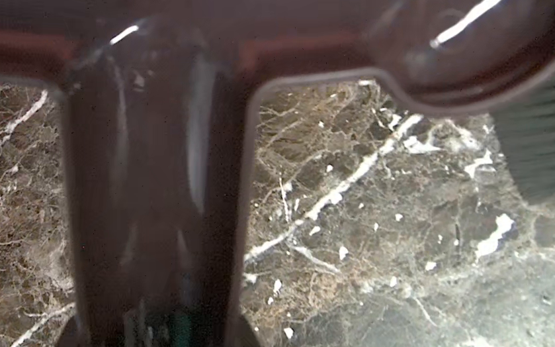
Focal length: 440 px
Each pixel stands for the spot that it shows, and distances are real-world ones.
* **spatial distance the spot at (509, 270) to the spot at (521, 105):** 0.100 m.
* **Euclidean the spot at (293, 212)–the spot at (283, 302):** 0.063 m.
* **the spot at (5, 200) distance from lens:** 0.412 m.
* **the spot at (534, 191) camera distance:** 0.348 m.
